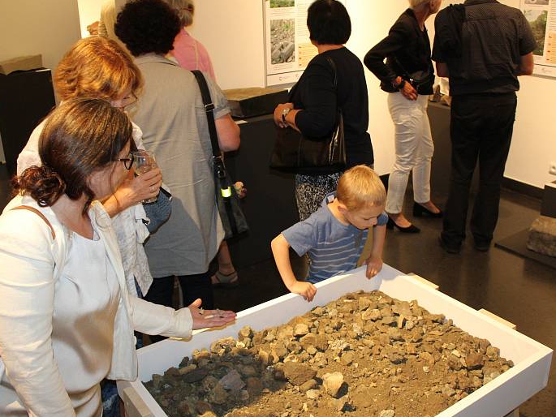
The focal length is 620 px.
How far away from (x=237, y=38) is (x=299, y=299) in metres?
2.50

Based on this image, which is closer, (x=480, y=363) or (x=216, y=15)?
(x=480, y=363)

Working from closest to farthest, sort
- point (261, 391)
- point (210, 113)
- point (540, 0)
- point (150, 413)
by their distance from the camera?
point (150, 413)
point (261, 391)
point (210, 113)
point (540, 0)

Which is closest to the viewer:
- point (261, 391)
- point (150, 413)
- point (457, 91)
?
point (150, 413)

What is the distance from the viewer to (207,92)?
2.45 metres

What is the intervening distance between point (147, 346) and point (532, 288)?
8.95 feet

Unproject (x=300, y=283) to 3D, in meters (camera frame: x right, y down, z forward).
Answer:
(0.09, 0.29, 2.43)

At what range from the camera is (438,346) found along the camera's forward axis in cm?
226

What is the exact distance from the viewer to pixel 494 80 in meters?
3.97

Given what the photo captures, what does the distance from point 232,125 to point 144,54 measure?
0.44 m

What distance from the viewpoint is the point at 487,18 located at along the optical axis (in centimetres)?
388

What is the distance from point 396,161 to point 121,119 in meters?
3.45

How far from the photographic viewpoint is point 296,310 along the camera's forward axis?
243 centimetres

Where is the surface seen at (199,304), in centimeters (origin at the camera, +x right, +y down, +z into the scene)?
(-26, 32, 206)

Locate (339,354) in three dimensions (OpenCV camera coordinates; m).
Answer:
(0.22, 0.52, 2.22)

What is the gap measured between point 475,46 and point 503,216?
1.67m

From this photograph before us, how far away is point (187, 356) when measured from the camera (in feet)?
7.14

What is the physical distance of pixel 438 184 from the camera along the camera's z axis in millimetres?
5599

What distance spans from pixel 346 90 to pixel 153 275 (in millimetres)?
1218

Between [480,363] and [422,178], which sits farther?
[422,178]

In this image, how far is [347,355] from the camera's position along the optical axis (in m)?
2.19

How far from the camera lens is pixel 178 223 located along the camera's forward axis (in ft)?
8.29
